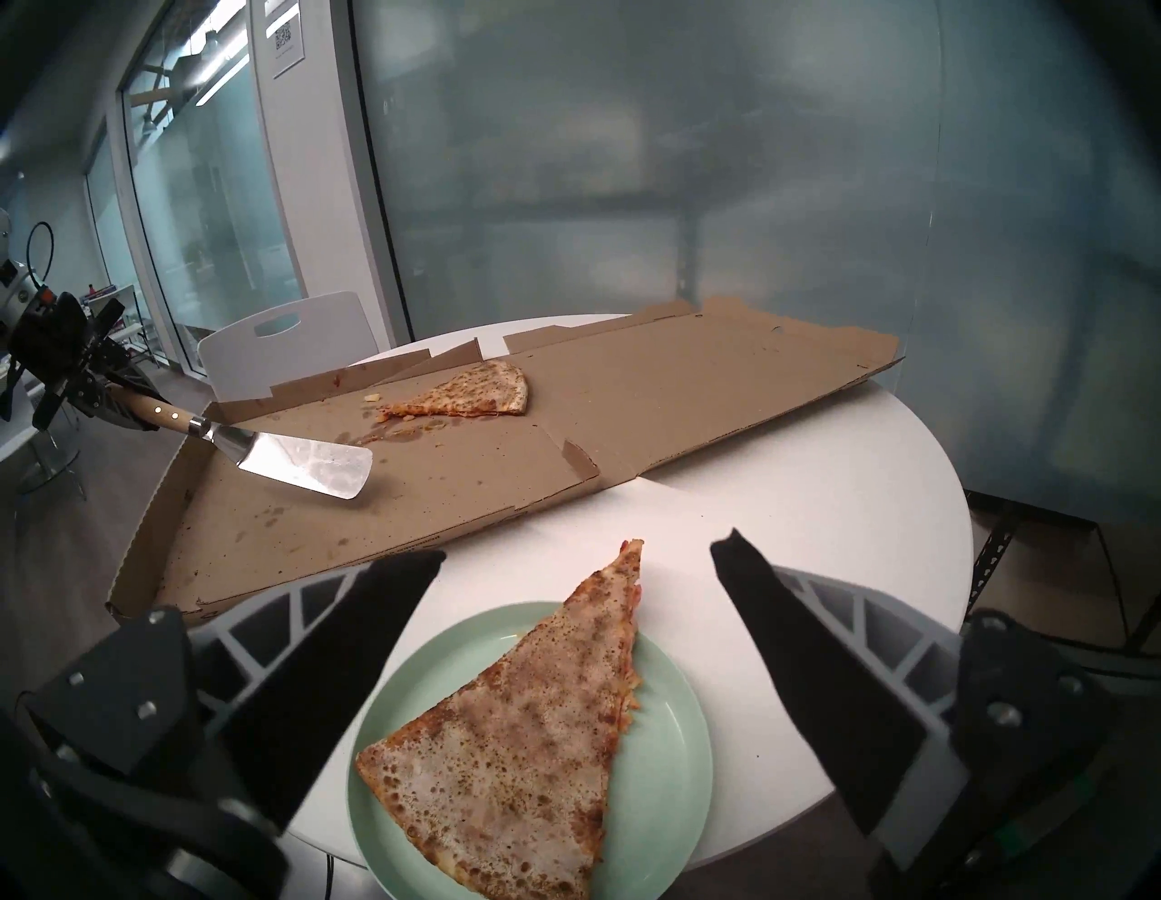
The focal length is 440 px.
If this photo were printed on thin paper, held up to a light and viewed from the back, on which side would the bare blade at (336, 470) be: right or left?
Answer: right
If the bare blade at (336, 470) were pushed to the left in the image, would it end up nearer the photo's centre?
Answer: no
